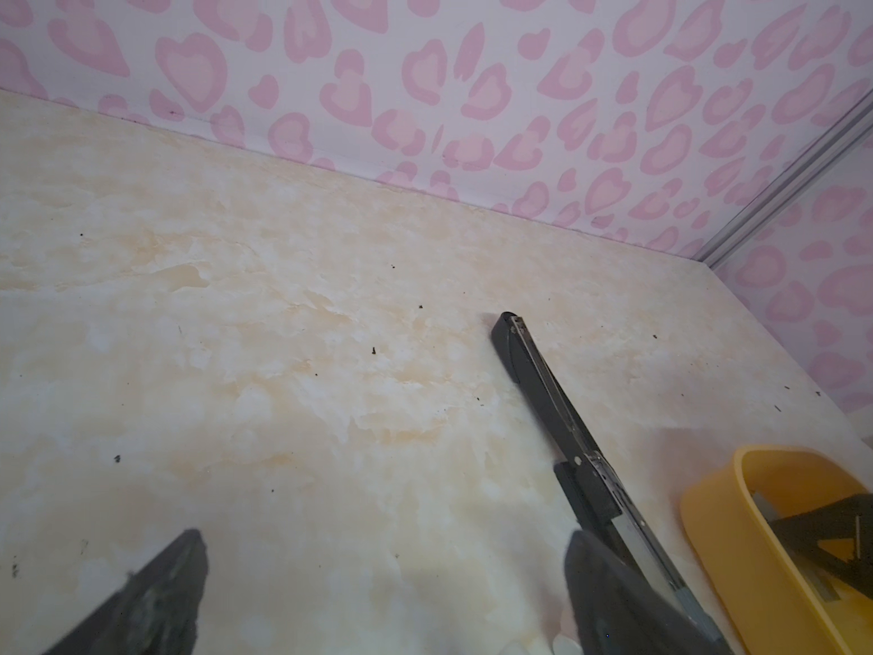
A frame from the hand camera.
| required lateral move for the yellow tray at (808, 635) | right |
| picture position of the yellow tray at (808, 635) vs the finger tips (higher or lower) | lower |
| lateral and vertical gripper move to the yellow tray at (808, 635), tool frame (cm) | 25.9 to the right, 16.4 down |
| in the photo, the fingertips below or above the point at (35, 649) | above |
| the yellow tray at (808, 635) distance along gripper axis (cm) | 6.3 |
